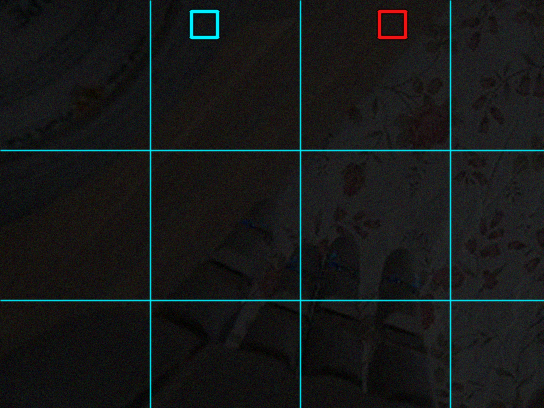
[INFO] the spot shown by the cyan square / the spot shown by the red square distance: 39.8 cm
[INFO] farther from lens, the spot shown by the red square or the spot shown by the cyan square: The spot shown by the red square
